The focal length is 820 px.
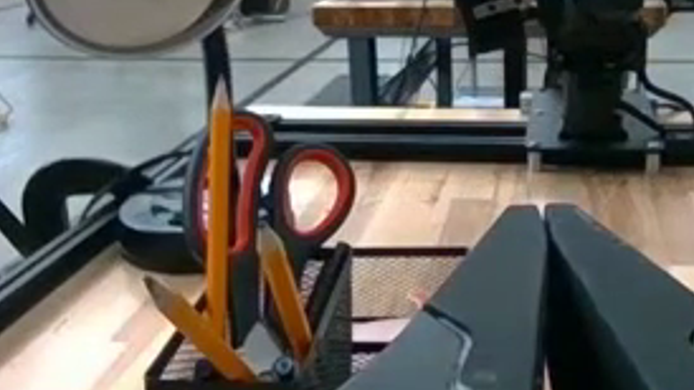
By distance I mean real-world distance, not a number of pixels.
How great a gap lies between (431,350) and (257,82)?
14.242 feet

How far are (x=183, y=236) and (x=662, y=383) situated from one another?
55.4cm

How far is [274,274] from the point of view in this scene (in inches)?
12.34

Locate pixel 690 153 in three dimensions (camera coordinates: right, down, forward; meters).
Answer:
(0.312, -0.036, 0.710)

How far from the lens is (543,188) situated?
689mm

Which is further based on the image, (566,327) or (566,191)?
(566,191)

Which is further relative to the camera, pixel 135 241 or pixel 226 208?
pixel 135 241

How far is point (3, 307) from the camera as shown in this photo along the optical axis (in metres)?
0.557

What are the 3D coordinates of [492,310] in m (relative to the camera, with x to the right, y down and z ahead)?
(0.013, 0.010, 0.074)

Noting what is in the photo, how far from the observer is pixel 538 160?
0.735m

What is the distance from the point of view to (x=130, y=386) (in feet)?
1.573

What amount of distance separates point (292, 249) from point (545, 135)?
45.2 centimetres

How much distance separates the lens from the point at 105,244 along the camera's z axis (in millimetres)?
648

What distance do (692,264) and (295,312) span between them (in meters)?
0.344

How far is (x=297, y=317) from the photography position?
31.4 centimetres

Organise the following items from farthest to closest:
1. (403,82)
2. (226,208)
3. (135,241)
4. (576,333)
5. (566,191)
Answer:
(403,82)
(566,191)
(135,241)
(226,208)
(576,333)

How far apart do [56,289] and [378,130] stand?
358 mm

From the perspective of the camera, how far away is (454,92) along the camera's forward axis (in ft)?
9.653

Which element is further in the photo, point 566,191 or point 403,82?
point 403,82

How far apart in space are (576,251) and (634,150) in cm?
66.4

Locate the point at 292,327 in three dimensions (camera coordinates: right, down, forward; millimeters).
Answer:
(-18, 48, 313)

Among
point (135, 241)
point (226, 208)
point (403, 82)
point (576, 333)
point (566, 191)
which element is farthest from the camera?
point (403, 82)

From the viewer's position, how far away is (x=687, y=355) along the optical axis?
6.4 centimetres
